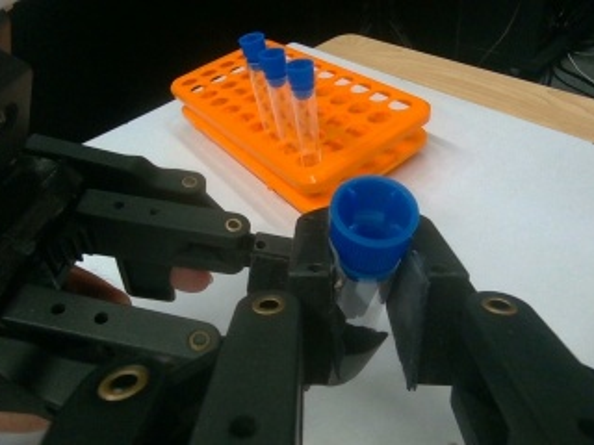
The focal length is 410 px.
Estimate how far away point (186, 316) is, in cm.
26.4
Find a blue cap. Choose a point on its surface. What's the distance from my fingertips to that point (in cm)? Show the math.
Where the fingertips would meet: pixel (352, 245), depth: about 11.2 cm
Blue cap: pixel (374, 210), depth: about 8.8 cm
Forward = object depth - fingertip depth = 8.8 - 11.2 = -2.4 cm
Right of the fingertips: about 0.3 cm
Down from the fingertips: about -0.9 cm
Total distance = sqrt(forward^2 + right^2 + down^2) = sqrt((-2.4)^2 + 0.3^2 + (-0.9)^2) = 2.6 cm
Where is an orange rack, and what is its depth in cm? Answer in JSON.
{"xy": [374, 115], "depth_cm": 30.7}
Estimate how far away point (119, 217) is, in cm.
11.8
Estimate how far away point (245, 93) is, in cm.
36.6
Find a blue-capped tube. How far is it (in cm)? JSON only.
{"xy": [299, 69], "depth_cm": 22.7}
